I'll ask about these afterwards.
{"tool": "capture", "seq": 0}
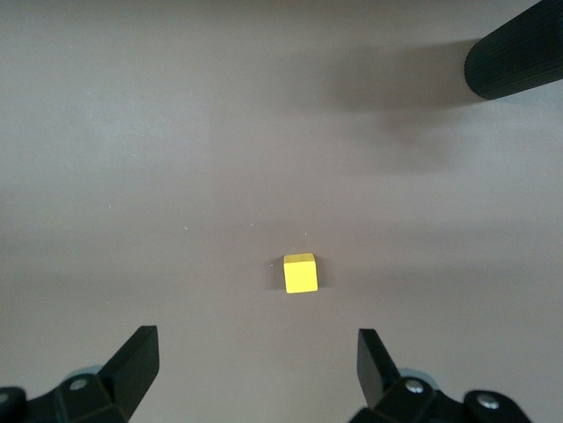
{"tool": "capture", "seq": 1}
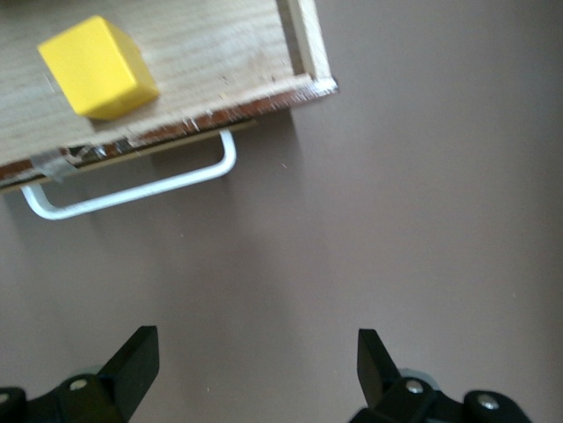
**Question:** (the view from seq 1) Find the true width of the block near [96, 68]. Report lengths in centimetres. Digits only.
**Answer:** 6.6

